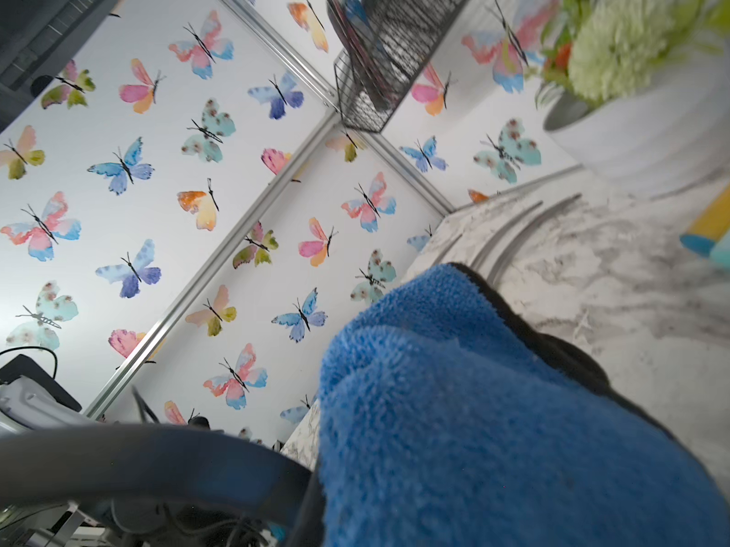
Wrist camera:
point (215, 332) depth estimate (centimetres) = 75
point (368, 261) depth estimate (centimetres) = 83
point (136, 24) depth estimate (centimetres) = 69
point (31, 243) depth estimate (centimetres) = 64
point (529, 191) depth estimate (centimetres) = 55
